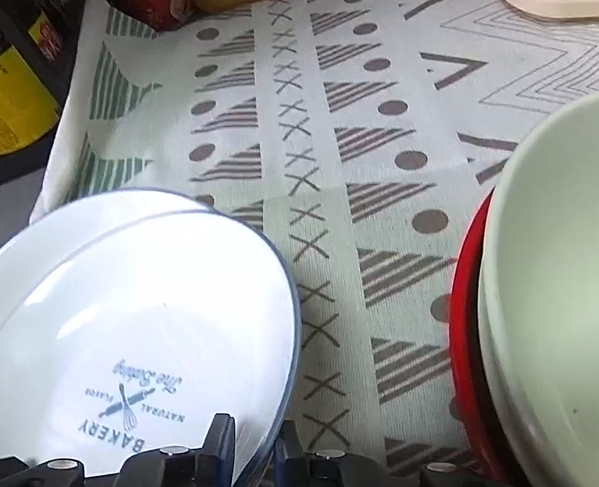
| the white blue-rimmed plate printed BAKERY at pixel (116, 332)–the patterned cloth at pixel (344, 125) distance | 17.9 cm |
| the red bowl at pixel (465, 332) observed depth | 13.6 cm |
| Distance (the larger white plate at pixel (11, 269), point (240, 294)) | 11.4 cm |
| distance from camera to the larger white plate at pixel (11, 269) | 21.0 cm |
| the white blue-rimmed plate printed BAKERY at pixel (116, 332)/the patterned cloth at pixel (344, 125) farther from lens | the patterned cloth |
| distance camera to point (290, 197) | 27.9 cm |
